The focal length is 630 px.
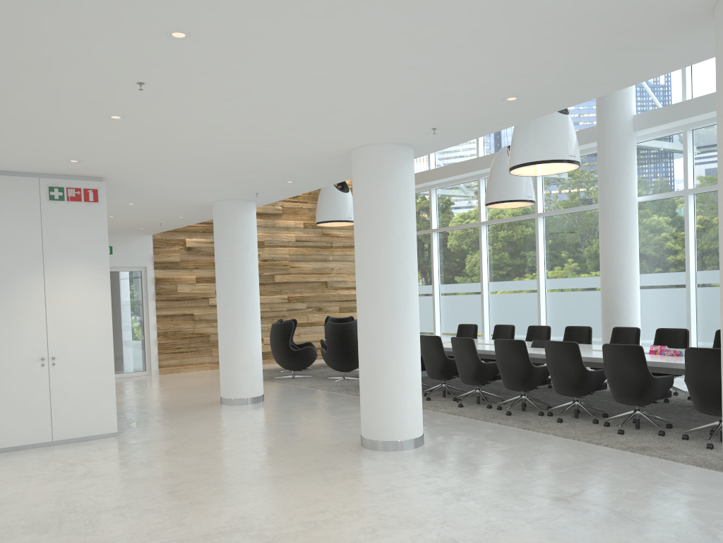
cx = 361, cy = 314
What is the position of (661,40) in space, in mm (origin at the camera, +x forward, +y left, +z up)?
(3898, -1870, 1705)

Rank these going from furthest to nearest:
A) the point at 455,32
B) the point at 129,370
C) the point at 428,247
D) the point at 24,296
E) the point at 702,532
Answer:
the point at 428,247 > the point at 129,370 > the point at 24,296 > the point at 702,532 > the point at 455,32

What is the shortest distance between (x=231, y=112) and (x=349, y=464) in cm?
329

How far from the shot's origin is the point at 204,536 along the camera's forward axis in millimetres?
4218

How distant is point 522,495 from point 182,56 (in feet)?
12.9

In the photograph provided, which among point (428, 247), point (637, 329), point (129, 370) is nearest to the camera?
point (637, 329)

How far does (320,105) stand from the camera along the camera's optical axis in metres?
4.97

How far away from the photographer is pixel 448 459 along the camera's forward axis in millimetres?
5943

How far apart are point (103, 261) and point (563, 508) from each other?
227 inches

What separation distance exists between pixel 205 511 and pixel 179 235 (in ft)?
34.0

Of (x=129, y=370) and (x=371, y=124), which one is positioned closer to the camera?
(x=371, y=124)

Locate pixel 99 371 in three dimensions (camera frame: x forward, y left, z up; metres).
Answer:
(7.42, 3.11, -0.67)

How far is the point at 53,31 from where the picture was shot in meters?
3.46

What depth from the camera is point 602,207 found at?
11.2 meters

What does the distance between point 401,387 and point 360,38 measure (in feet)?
11.7

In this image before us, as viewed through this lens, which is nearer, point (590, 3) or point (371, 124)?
point (590, 3)

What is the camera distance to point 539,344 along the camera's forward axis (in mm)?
9240

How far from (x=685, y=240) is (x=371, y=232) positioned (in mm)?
7034

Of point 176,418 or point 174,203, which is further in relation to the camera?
point 174,203

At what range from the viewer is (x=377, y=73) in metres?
4.29

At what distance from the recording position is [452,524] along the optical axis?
4275mm

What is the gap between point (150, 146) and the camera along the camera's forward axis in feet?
19.9

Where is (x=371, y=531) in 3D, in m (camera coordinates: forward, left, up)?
(4.21, -0.06, -1.45)
